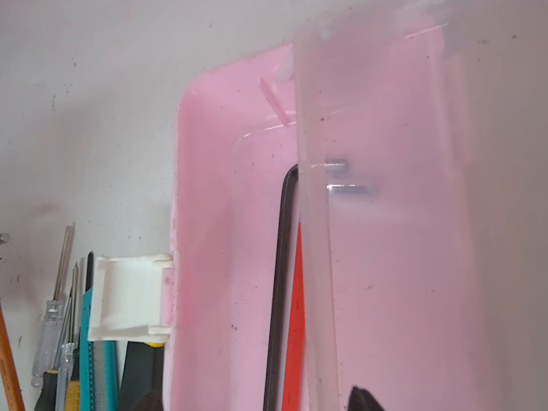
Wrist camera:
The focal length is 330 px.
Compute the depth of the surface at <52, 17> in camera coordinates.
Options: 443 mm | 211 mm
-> 443 mm
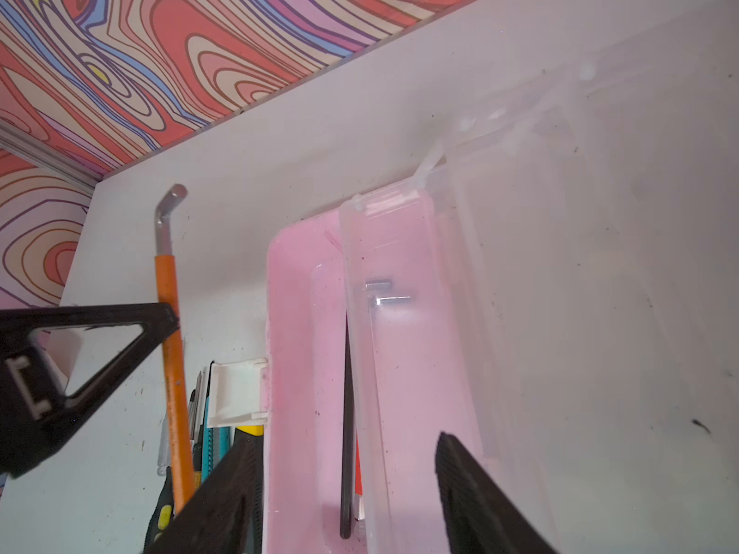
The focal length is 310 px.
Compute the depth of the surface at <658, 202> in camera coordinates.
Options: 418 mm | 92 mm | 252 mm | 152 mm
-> 252 mm
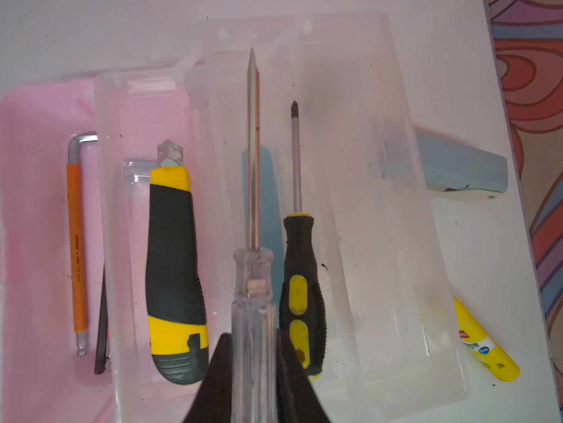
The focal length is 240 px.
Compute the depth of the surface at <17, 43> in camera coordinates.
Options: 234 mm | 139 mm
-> 234 mm
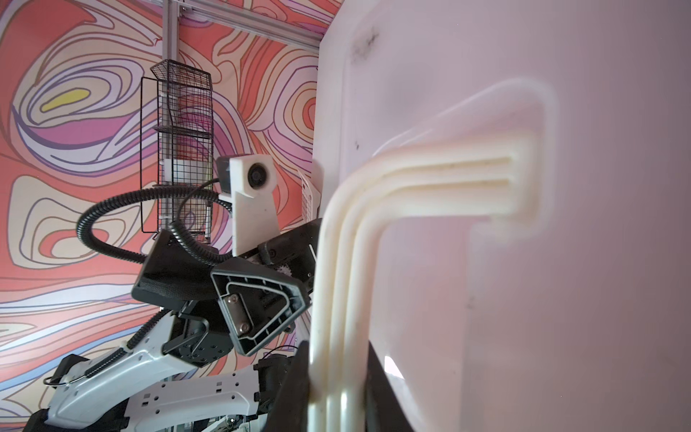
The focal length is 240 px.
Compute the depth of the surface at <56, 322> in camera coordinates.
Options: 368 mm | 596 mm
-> 596 mm
